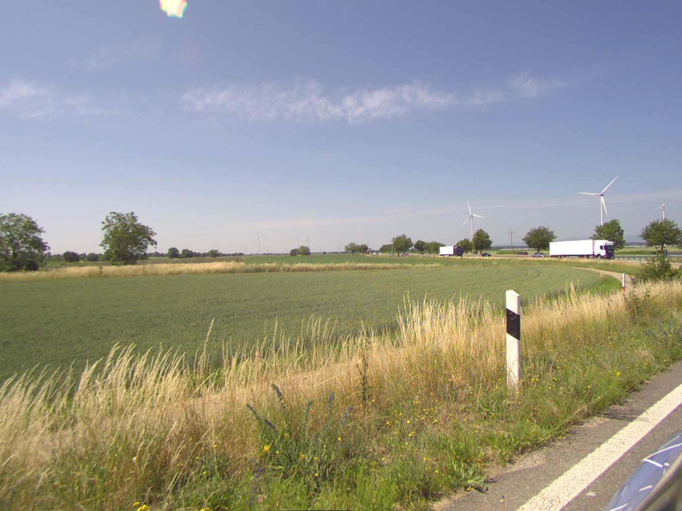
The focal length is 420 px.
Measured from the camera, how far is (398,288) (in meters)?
33.8

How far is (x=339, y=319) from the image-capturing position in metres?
20.1

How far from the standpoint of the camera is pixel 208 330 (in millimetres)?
17174

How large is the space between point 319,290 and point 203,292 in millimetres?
8930

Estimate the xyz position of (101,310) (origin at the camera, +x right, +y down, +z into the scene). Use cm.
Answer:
(-1381, 305, 2371)

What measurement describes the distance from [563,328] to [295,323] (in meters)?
12.4

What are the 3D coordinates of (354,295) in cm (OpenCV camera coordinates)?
(87, 265, 2907)

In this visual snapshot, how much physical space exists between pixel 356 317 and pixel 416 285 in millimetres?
17454

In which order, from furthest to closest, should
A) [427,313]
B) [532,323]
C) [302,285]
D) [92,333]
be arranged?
1. [302,285]
2. [427,313]
3. [92,333]
4. [532,323]

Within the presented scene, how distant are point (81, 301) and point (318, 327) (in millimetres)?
19455

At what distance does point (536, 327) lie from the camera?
8.56 metres

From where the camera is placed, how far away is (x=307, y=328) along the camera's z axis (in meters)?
17.5

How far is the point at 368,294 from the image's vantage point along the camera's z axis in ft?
97.4

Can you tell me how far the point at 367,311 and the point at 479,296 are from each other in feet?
32.0

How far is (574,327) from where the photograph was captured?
8.13 metres

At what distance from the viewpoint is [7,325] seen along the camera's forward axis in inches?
764

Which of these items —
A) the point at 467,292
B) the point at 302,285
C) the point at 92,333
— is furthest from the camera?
the point at 302,285

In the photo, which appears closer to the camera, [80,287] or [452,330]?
[452,330]

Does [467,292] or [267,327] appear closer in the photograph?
[267,327]

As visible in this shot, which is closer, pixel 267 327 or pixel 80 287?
pixel 267 327

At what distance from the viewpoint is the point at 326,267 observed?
6229 centimetres

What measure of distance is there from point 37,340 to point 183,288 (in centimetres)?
1916

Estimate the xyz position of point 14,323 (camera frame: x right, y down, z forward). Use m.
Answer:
(-15.90, 3.19, 19.79)
